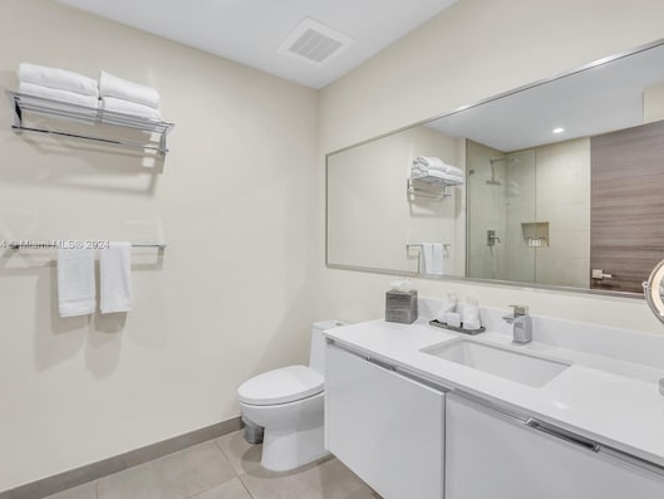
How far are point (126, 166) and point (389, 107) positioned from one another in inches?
59.5

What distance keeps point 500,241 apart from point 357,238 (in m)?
1.00

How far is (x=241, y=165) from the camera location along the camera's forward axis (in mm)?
2300

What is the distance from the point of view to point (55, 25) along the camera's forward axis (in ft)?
5.76

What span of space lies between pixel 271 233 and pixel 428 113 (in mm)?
1275

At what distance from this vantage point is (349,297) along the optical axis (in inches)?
91.8

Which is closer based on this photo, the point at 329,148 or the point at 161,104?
the point at 161,104

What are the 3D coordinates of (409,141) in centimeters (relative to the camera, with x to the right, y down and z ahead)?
(44, -60, 190)

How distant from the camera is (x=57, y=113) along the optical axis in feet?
5.55

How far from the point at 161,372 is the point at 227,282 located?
622 mm

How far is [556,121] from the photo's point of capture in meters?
1.32

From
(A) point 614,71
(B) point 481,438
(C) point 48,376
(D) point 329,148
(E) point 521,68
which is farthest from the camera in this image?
(D) point 329,148

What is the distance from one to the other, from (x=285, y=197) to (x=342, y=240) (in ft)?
1.67

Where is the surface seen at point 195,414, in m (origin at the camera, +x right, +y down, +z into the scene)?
(-0.82, 0.99, 2.17)

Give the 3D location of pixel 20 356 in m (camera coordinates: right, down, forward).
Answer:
(-1.44, 0.49, 1.70)

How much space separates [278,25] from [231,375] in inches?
82.3

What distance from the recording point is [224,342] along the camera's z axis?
2.26 meters

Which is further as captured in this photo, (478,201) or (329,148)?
(329,148)

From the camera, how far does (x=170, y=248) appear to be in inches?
81.3

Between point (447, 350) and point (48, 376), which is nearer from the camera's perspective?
point (447, 350)

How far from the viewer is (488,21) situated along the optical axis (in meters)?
1.52

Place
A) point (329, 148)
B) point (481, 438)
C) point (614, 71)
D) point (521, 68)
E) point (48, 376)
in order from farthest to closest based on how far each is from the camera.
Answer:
point (329, 148) → point (48, 376) → point (521, 68) → point (614, 71) → point (481, 438)

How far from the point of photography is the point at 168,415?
82.0 inches
